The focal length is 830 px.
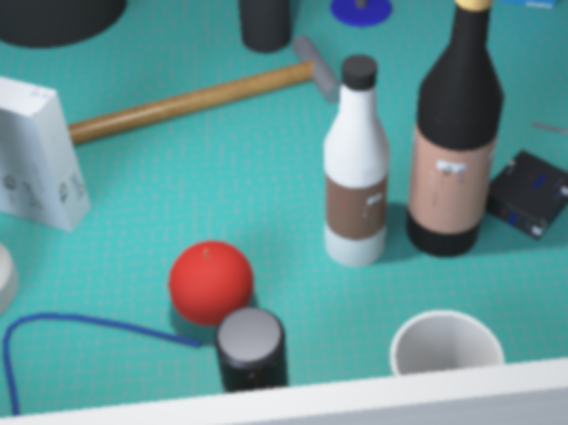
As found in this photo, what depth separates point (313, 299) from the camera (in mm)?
808

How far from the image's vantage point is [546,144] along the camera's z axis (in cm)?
93.5

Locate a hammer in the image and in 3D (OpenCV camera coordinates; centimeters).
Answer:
(215, 95), at (-8.0, -13.9, 98.1)

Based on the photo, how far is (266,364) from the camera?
614 mm

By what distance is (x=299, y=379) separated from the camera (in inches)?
29.59

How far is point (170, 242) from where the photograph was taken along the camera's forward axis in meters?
0.86

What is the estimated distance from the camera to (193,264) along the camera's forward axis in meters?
0.75

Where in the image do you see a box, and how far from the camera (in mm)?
[23,150], 803 mm

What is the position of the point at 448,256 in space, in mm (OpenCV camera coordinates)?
(165, 44, 829)

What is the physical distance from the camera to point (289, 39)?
1.06 meters

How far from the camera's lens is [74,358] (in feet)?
2.55

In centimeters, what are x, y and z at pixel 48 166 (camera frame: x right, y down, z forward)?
(-22.3, -4.5, 80.7)
